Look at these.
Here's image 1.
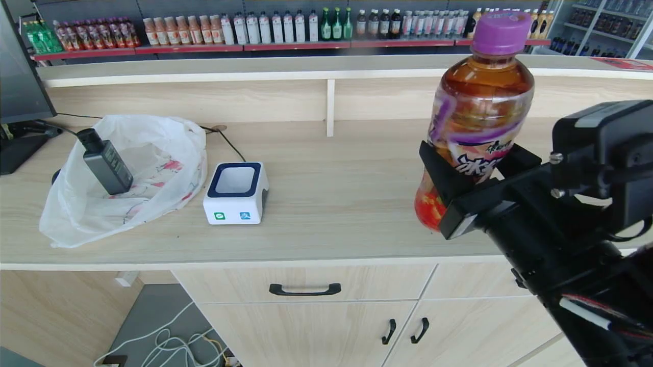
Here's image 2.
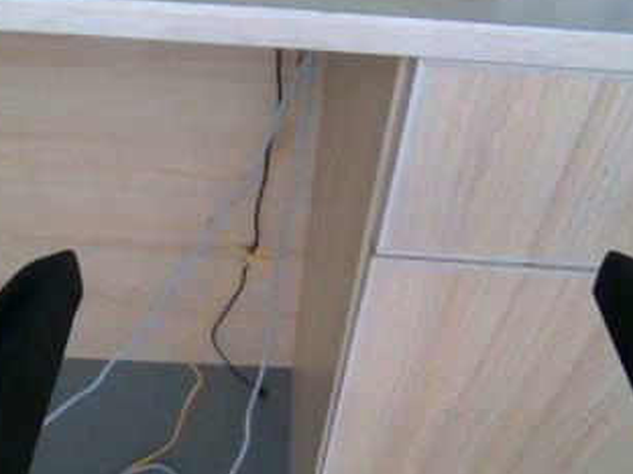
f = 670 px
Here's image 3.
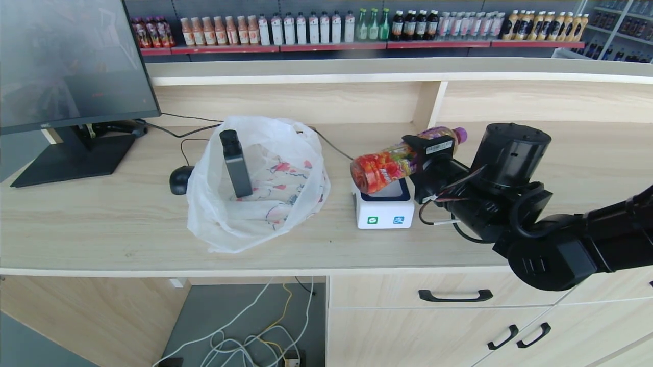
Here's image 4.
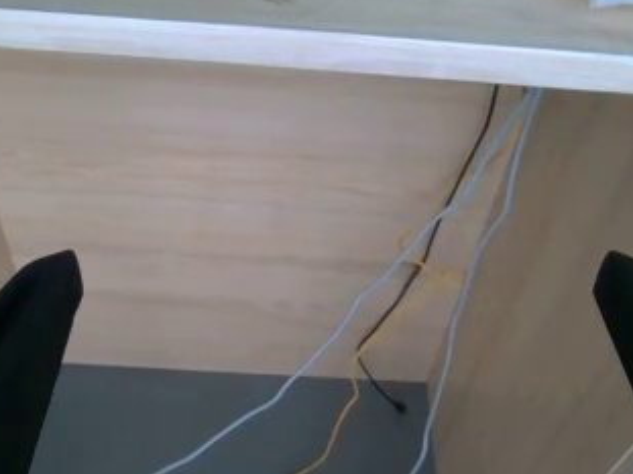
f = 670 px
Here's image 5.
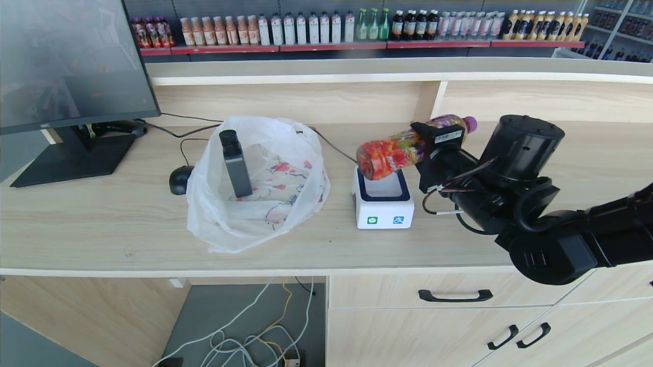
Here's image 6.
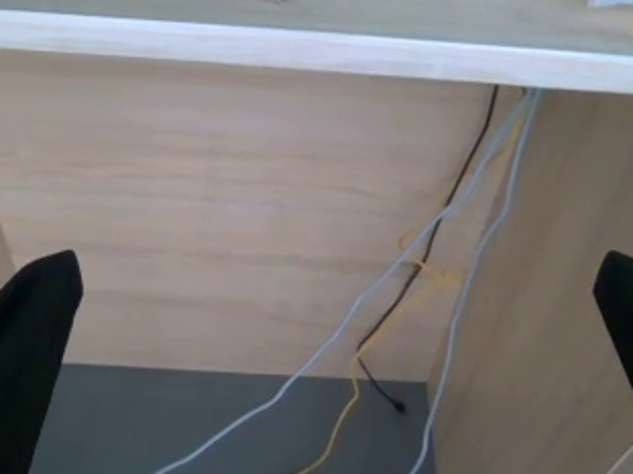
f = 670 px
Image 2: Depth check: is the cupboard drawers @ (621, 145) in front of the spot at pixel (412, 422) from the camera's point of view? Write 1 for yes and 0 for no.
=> 1
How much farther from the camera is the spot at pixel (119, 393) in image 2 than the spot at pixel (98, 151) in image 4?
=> 30.0 centimetres
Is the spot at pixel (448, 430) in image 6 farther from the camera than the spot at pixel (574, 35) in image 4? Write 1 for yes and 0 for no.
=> 1
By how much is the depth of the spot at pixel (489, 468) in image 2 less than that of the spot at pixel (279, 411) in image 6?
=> 74.2 centimetres
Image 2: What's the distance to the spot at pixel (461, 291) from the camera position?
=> 43.0 centimetres
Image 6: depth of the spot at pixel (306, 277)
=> 119.8 centimetres
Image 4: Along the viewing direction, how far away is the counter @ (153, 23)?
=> 32.1 centimetres
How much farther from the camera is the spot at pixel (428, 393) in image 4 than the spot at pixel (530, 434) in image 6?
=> 50.7 centimetres
